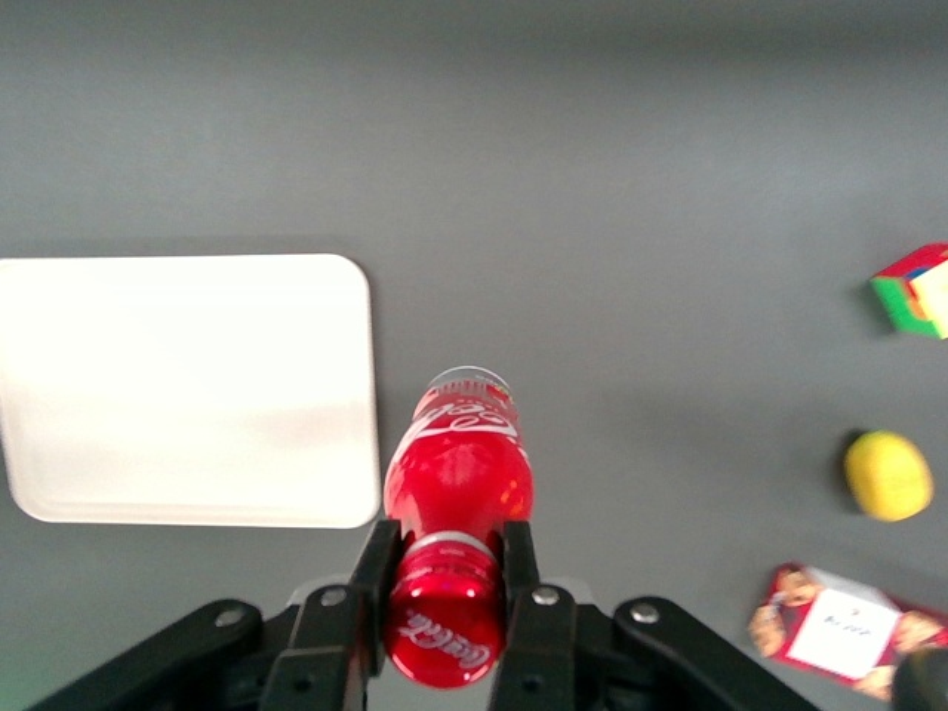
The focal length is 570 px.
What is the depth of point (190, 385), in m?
0.541
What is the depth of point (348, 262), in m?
0.513
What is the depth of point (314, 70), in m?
0.488
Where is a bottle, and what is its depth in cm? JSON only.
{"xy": [459, 480], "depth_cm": 15.9}
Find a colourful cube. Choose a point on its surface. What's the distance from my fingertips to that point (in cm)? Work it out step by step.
Where the fingertips would meet: at (444, 552), depth: about 15.5 cm
Colourful cube: at (910, 288), depth: about 45.0 cm
Forward = object depth - fingertip depth = 45.0 - 15.5 = 29.5 cm
Right of the fingertips: about 35.2 cm
Down from the fingertips: about -10.8 cm
Distance = sqrt(forward^2 + right^2 + down^2) = sqrt(29.5^2 + 35.2^2 + (-10.8)^2) = 47.2 cm
